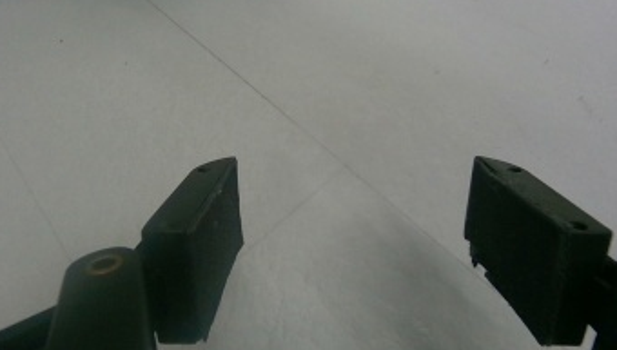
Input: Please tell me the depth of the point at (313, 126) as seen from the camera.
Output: Approx. 0.158 m.
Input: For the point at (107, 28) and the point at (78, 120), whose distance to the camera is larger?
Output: The point at (107, 28).
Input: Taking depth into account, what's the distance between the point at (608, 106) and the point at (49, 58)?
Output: Approx. 0.250 m.
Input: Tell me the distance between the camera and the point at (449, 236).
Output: Approx. 0.131 m.
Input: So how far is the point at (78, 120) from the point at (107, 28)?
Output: Approx. 0.060 m.
